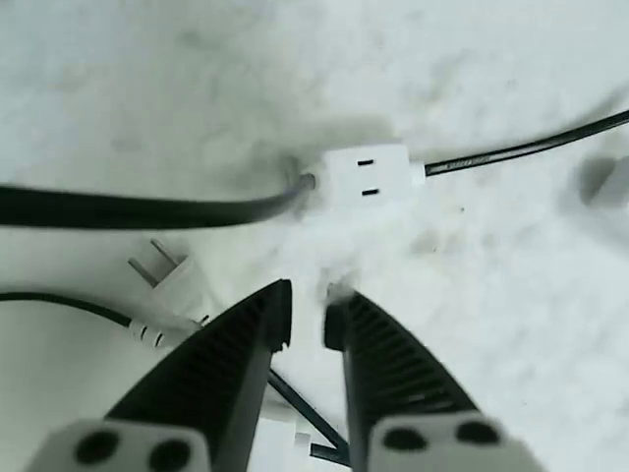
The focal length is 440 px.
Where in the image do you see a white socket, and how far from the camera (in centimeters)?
[367,177], 19.1 centimeters

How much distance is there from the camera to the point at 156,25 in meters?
0.188

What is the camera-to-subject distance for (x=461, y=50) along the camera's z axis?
0.197 m

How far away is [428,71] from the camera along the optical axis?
0.644 feet

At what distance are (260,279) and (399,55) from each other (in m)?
0.116

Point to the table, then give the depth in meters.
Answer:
(511, 324), 0.201 meters

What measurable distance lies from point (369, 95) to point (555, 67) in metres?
0.086

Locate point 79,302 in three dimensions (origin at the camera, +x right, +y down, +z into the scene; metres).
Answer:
(-0.103, 0.028, 0.187)

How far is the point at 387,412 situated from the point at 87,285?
154mm

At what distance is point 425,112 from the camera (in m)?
0.196

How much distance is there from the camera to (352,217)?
195 millimetres

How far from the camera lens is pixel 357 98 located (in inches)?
7.65

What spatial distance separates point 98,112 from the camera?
187mm

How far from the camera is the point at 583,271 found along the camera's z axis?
0.203 meters

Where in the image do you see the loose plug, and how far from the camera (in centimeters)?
(169, 280), 17.9 centimeters

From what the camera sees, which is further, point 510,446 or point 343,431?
point 343,431

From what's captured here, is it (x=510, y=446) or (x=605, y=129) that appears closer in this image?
(x=510, y=446)

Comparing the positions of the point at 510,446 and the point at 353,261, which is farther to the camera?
the point at 353,261

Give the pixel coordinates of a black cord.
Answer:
(511, 153)

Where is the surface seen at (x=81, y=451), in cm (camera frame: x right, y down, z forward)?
(-3.7, 3.3, 6.8)

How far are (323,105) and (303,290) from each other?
0.267ft
